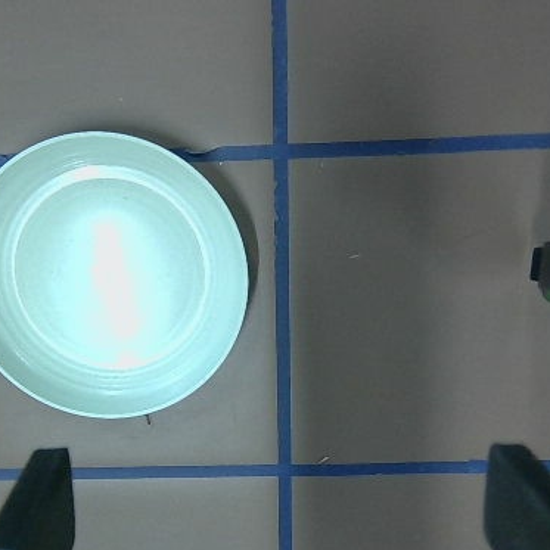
the pale mint plate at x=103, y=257 along-axis distance ahead of gripper: 32.2 centimetres
the pale mint plate side-to-side offset from the fingertips: 10.5 centimetres left
